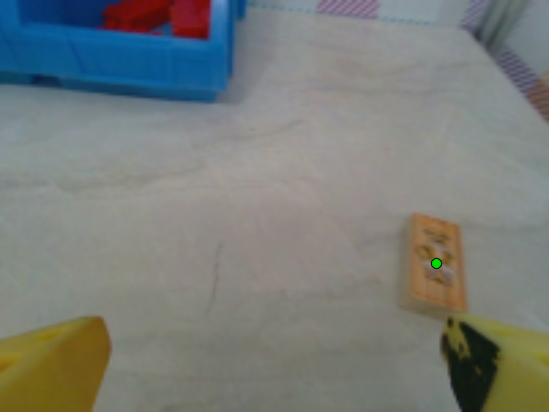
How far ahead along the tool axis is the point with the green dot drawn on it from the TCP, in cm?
8.5 cm
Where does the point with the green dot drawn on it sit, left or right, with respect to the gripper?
right
